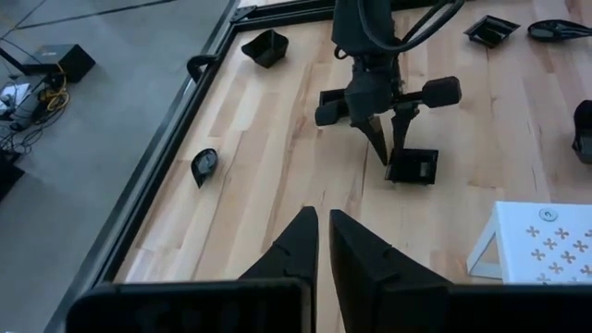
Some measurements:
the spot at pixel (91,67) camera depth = 279.1 centimeters
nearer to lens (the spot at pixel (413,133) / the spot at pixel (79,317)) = The spot at pixel (79,317)
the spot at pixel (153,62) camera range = 257.6 centimeters
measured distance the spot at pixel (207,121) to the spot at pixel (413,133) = 38.7 centimeters
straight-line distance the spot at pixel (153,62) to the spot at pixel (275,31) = 230.0 centimeters
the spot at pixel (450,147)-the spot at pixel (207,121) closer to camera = The spot at pixel (450,147)
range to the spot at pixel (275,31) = 71.1 centimeters
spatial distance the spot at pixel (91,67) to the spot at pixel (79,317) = 350.1 centimeters
